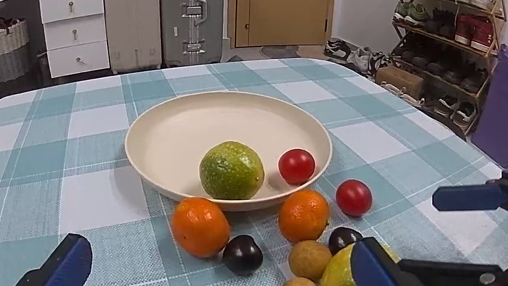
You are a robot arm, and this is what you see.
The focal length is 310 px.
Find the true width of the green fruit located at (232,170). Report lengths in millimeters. approx. 49 millimeters
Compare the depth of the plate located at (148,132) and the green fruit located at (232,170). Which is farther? the plate
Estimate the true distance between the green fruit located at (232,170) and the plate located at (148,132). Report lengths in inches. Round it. approx. 5 inches
